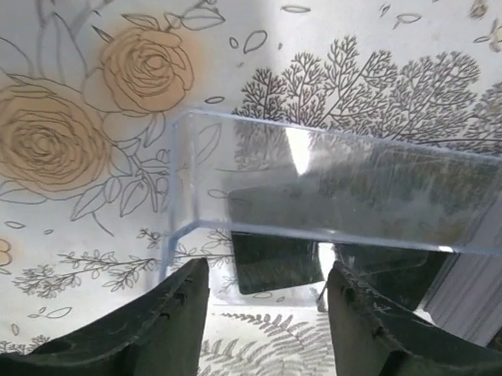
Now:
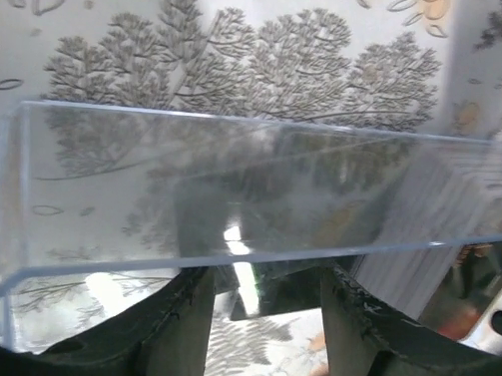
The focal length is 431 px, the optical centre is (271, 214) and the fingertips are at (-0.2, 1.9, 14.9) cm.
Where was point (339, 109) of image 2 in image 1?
[461, 135]
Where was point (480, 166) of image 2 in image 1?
out of view
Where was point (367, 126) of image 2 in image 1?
[484, 151]
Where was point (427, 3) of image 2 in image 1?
out of view
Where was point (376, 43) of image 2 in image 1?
out of view
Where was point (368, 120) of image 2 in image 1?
[487, 146]
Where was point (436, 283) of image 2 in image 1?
out of view
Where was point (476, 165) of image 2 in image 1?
out of view
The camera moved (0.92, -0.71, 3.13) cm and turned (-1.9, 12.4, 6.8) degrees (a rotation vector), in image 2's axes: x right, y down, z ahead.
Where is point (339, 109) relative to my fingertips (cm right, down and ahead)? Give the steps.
Same point in image 1: (461, 135)
Lens distortion: small
Corrected for the turn = (461, 135) rotated by (1.9, -12.4, -6.8) degrees = (348, 110)
Parallax in x = 348 - 339 = 9 px, too small to triangulate
Estimated depth ~ 14.4 cm
Right of the camera = (x - centre x) * depth / focal length = (339 - 271) * 14.4 / 431 = 2.3 cm
Down from the camera = (y - centre y) * depth / focal length = (109 - 214) * 14.4 / 431 = -3.5 cm
From the fingertips = (right, down, depth) - fingertips = (2.3, -3.5, 14.4) - (-0.2, 1.9, 14.9) = (2.5, -5.4, -0.5) cm
If I closed now, would that point be between the fingertips? no
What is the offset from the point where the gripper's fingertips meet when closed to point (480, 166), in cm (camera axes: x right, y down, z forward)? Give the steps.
Same point in image 1: out of view, so can't triangulate
Estimated depth ~ 17.1 cm
Right of the camera = (x - centre x) * depth / focal length = (480 - 271) * 17.1 / 431 = 8.3 cm
Down from the camera = (y - centre y) * depth / focal length = (166 - 214) * 17.1 / 431 = -1.9 cm
From the fingertips = (right, down, depth) - fingertips = (8.3, -1.9, 17.1) - (-0.2, 1.9, 14.9) = (8.5, -3.8, 2.2) cm
If I closed now, would that point be between the fingertips? no
